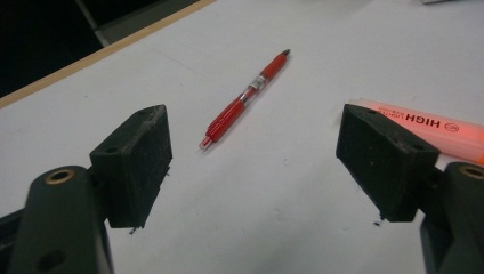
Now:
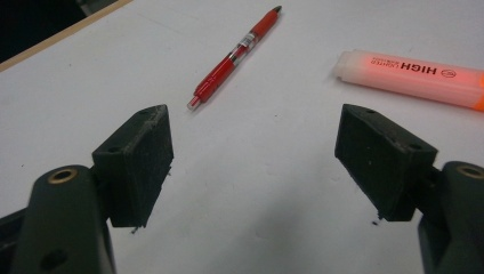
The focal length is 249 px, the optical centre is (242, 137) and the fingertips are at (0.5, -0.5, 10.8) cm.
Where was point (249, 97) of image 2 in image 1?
[259, 139]
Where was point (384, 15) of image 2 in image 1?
[387, 63]
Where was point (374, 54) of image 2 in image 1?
[380, 104]
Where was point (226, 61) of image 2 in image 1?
[237, 102]
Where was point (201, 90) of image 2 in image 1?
[213, 131]
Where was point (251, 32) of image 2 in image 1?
[261, 74]
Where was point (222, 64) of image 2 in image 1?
[233, 105]
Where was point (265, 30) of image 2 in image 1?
[274, 72]
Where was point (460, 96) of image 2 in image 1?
[464, 150]
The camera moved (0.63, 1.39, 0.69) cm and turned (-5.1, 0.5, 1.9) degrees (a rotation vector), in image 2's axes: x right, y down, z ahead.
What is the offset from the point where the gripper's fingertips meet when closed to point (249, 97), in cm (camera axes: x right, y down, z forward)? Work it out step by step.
Match in image 1: (259, 139)
Lens distortion: small
Corrected for the turn = (259, 139) rotated by (5.1, -0.5, -1.9) degrees = (257, 116)
Shift in y = 116 − 97 = 19 px
Pixels from centre = 116 − 137 = -21 px
Depth = (focal length × move down − pixels from centre × move ahead) / shift = (249 × 1.39 − (-21) × 0.69) / 19 = (346.11 − (-14.49)) / 19 = 360.6 / 19 = 19.0 cm
Right of the camera = (x − centre x) × depth / focal length = (249 − 242) × 19.0 / 249 = 0.5 cm
Down from the camera = (y − centre y) × depth / focal length = (97 − 137) × 19.0 / 249 = -3.1 cm
From the fingertips = (right, down, depth) − fingertips = (0.5, -3.1, 19.0) − (0.5, -0.5, 10.8) = (0.0, -2.6, 8.2) cm
If I closed now, would that point be between the fingertips? no
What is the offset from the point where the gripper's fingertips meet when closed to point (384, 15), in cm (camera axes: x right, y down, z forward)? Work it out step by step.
Match in image 1: (387, 63)
Lens distortion: small
Corrected for the turn = (387, 63) rotated by (5.1, -0.5, -1.9) degrees = (386, 34)
Shift in y = 34 − 15 = 19 px
Pixels from centre = 34 − 137 = -103 px
Depth = (focal length × move down − pixels from centre × move ahead) / shift = (249 × 1.39 − (-103) × 0.69) / 19 = (346.11 − (-71.07)) / 19 = 417.18 / 19 = 22.0 cm
Right of the camera ≈ 12.7 cm
Down from the camera ≈ -10.9 cm
From the fingertips = (right, down, depth) − fingertips = (12.7, -10.9, 22.0) − (0.5, -0.5, 10.8) = (12.2, -10.4, 11.2) cm
If I closed now, would that point be between the fingertips? no
